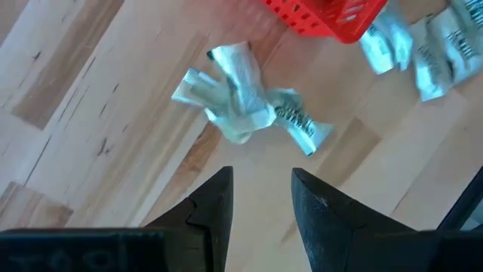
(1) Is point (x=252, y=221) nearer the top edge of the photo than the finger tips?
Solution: No.
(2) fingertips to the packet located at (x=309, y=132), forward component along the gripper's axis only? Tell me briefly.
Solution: 7.3 centimeters more.
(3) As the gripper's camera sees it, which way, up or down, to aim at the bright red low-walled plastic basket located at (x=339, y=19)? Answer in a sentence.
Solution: The answer is up.
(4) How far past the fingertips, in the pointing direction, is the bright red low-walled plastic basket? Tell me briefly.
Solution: Around 5.1 centimeters forward.
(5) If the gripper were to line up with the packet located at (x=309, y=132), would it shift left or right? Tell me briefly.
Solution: Should be right.
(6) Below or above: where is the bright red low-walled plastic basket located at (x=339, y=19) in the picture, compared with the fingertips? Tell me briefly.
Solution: In the picture, the bright red low-walled plastic basket located at (x=339, y=19) is above the fingertips.
